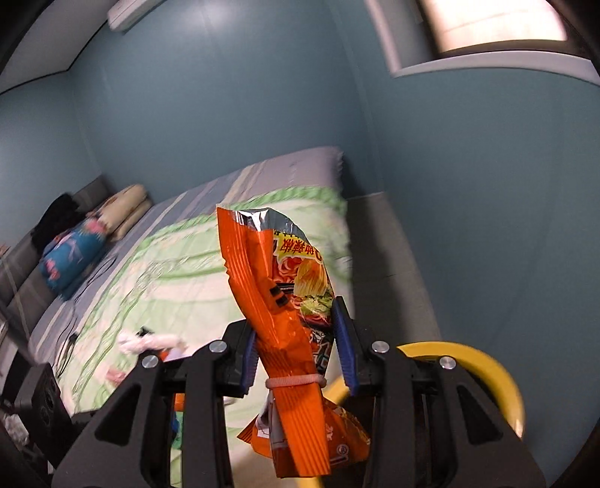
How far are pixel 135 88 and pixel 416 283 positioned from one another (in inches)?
99.02

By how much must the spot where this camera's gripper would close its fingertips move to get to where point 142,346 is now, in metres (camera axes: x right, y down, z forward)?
(-0.319, 0.172, 0.223)

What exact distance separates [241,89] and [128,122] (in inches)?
46.27

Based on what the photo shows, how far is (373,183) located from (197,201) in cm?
129.1

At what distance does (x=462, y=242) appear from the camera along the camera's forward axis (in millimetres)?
467

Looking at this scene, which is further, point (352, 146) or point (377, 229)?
point (352, 146)

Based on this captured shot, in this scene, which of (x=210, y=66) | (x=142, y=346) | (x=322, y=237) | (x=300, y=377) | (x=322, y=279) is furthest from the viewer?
(x=210, y=66)

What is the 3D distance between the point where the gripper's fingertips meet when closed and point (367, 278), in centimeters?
102.8

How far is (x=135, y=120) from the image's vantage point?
4.772ft

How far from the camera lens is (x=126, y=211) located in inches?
62.08

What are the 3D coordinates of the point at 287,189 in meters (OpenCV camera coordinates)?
(-0.052, -0.224, 0.924)

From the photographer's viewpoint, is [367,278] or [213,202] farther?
[213,202]

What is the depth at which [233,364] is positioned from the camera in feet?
0.23

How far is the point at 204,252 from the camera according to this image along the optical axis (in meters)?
0.69

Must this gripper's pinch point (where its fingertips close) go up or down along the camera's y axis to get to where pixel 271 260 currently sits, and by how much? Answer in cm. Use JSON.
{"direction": "up", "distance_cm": 2.9}

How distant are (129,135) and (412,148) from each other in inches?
89.29

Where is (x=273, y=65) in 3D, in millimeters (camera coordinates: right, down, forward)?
(-181, -1210, 1217)

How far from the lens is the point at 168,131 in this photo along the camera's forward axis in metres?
1.53

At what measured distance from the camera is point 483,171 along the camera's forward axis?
0.30 metres

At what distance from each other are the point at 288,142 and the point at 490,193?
1.47m

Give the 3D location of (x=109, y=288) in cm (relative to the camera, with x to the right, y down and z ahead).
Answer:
(-85.0, 20.1, 75.4)

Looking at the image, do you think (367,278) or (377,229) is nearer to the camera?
(367,278)

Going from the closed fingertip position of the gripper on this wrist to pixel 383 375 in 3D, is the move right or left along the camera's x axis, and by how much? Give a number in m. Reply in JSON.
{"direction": "right", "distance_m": 0.026}

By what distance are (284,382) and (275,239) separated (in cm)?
6.4

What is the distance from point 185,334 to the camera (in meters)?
0.44

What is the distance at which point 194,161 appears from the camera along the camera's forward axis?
66.79 inches

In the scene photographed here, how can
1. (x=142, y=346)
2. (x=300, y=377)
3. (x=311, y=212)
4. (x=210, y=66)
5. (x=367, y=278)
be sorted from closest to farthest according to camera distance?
(x=300, y=377), (x=142, y=346), (x=311, y=212), (x=367, y=278), (x=210, y=66)
